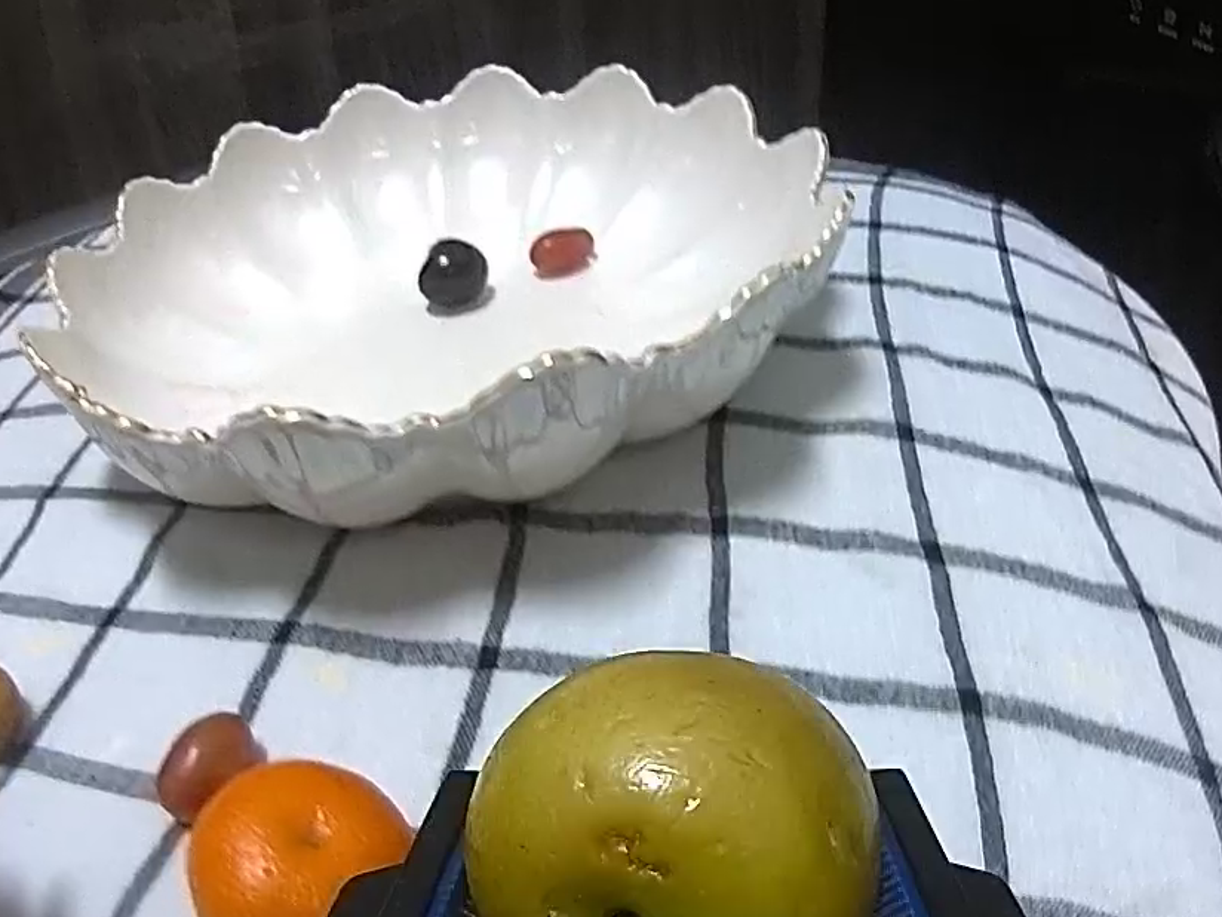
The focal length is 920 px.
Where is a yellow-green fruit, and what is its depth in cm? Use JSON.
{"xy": [672, 858], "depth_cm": 8.2}
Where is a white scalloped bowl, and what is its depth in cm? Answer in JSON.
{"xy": [252, 349], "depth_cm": 32.9}
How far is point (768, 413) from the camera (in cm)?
30.1
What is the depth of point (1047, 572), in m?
0.241
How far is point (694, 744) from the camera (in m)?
0.088
